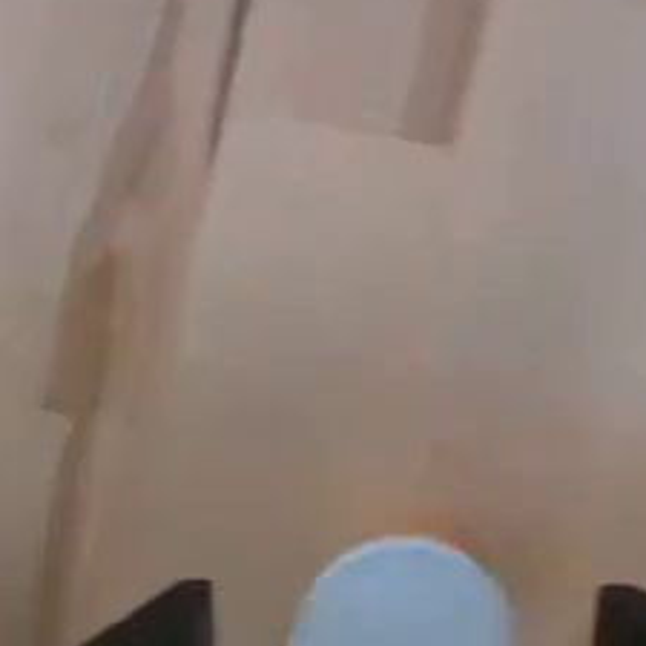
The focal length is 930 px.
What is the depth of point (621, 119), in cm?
16.8
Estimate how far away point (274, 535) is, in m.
0.18
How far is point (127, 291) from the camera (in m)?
0.18
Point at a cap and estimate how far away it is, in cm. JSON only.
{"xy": [400, 641], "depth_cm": 11.5}
